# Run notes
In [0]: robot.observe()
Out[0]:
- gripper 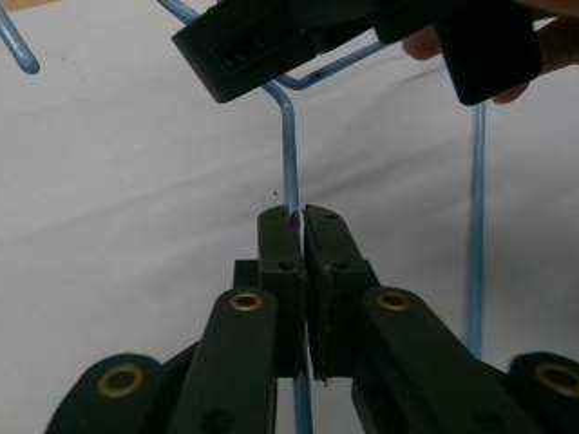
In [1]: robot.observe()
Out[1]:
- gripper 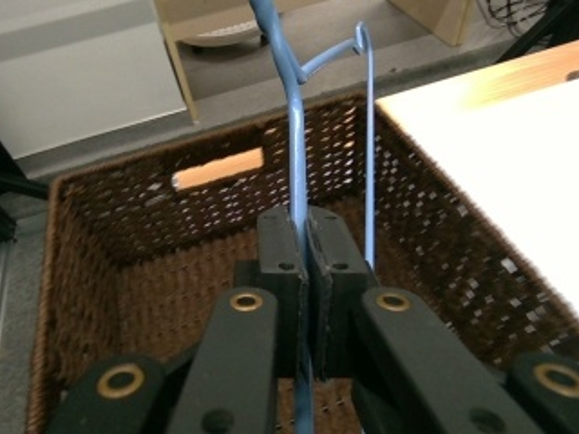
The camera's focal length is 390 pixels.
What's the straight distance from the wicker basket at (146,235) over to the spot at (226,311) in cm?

approximately 30.7 cm

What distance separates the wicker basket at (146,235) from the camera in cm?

approximately 35.1 cm

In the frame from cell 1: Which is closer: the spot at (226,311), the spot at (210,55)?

the spot at (226,311)

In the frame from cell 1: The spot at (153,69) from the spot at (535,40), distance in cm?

approximately 133.8 cm

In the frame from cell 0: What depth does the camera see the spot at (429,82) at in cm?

approximately 24.1 cm

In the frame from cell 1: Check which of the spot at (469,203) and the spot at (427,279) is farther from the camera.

the spot at (427,279)

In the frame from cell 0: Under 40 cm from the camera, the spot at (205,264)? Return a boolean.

true

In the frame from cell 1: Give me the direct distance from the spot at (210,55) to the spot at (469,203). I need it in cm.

approximately 177.3 cm

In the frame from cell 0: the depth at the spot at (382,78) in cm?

approximately 24.4 cm

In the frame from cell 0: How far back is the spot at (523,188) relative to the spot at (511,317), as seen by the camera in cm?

approximately 3.9 cm

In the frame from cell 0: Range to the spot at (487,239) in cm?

approximately 17.2 cm

